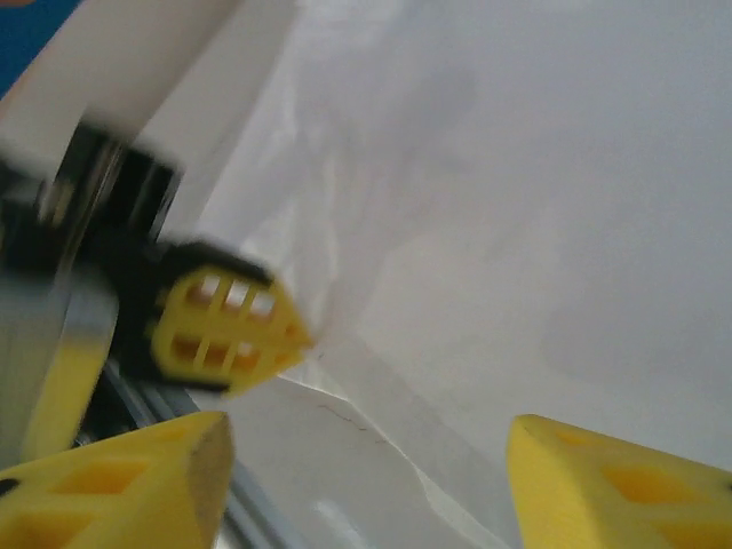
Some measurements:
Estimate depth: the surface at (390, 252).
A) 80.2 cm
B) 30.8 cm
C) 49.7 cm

B)

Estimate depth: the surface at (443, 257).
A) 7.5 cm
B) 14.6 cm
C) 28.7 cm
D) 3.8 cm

C)

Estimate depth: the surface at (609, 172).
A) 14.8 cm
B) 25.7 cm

B)

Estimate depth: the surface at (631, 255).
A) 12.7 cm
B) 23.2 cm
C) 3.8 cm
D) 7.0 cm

B)

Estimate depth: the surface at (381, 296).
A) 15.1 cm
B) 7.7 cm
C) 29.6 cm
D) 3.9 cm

C)

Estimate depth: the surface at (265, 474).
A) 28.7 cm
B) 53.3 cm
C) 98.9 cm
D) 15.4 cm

A)

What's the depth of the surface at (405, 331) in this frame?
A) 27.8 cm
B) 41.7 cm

A)

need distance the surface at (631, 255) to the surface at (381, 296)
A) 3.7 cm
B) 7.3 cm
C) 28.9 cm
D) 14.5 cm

D)

